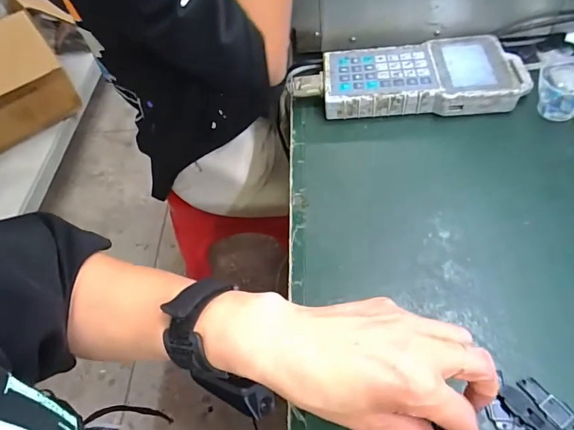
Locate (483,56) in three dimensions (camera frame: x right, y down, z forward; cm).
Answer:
(22.2, -17.9, 46.3)

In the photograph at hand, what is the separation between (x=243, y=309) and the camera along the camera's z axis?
0.853ft

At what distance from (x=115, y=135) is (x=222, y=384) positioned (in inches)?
57.68

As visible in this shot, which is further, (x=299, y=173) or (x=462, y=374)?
(x=299, y=173)

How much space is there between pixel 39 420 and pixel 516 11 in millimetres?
578

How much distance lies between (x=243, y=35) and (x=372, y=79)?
159mm

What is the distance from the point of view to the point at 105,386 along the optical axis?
0.999m

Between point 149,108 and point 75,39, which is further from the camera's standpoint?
point 75,39

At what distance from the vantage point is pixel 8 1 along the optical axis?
1.099m

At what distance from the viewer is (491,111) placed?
0.438 meters

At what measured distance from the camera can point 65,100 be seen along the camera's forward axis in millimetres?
1221

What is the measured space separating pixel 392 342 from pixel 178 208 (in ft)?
2.003

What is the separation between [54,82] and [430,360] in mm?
1292

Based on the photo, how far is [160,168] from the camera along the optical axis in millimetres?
726

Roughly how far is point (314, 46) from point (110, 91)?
151.8 cm

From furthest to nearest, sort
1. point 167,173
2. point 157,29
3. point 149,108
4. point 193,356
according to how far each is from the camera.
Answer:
point 167,173 → point 149,108 → point 157,29 → point 193,356

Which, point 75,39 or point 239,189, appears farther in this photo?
point 75,39

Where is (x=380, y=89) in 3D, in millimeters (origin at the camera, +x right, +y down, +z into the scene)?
(103, -138, 449)

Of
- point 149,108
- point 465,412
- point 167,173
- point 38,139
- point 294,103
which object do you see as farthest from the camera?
point 38,139

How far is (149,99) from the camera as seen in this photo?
0.622 metres

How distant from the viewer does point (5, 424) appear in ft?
0.640

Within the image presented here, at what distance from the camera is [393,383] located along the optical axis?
219 mm

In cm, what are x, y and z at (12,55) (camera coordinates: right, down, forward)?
(-69.8, -40.5, 104.1)
